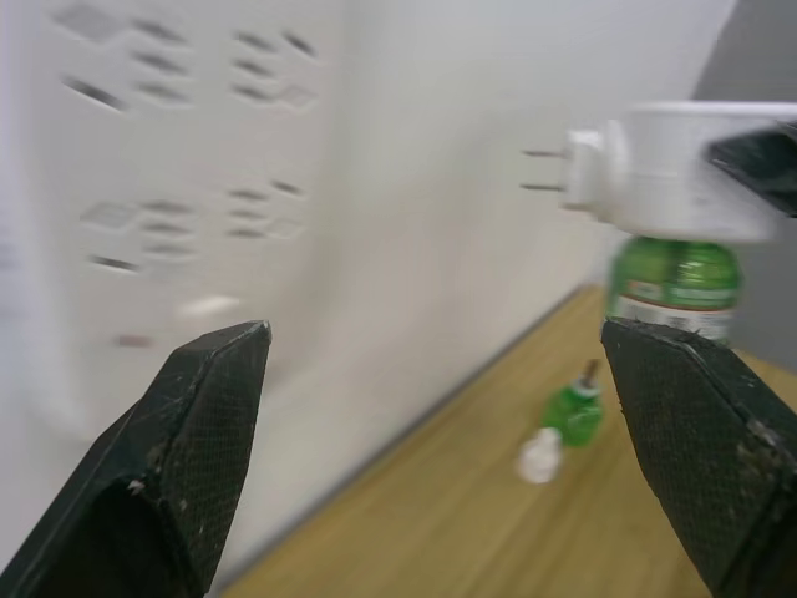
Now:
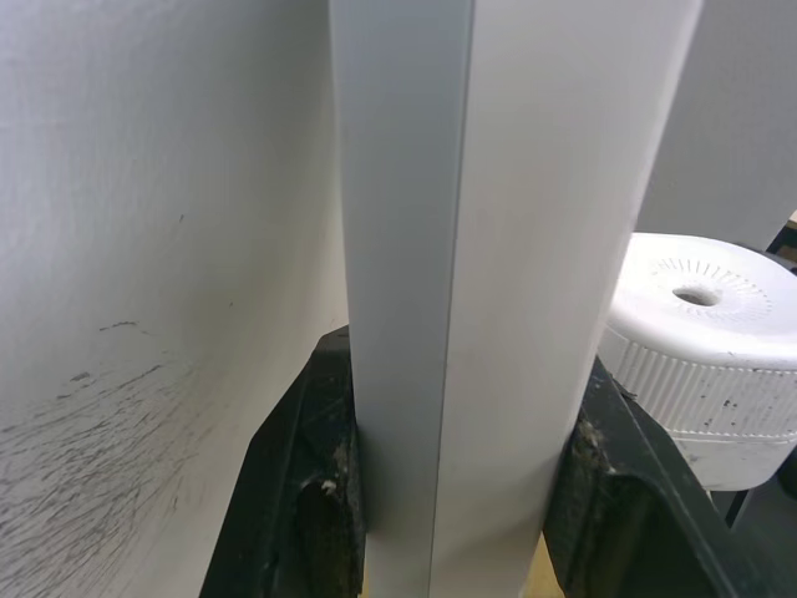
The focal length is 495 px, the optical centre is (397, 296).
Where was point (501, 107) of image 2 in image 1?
out of view
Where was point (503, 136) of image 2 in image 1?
out of view
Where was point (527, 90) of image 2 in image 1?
out of view
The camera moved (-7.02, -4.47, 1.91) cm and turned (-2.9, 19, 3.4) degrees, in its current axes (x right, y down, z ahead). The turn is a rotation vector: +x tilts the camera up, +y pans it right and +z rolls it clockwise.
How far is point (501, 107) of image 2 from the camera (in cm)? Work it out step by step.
In image 1: out of view, so can't triangulate
Depth by eye ~ 4.7 cm
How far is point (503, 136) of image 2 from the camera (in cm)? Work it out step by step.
In image 1: out of view, so can't triangulate
Depth by eye ~ 4.8 cm
